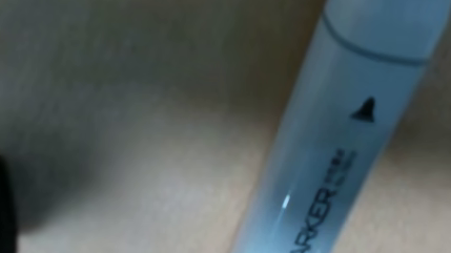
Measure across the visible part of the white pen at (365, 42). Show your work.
True span ≈ 1.7 cm
Edges: (319, 22), (425, 69)
Span in the image = √((425 − 319)² + (69 − 22)²) = 116 px
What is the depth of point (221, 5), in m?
0.103
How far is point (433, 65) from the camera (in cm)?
11.0
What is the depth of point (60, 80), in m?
0.109
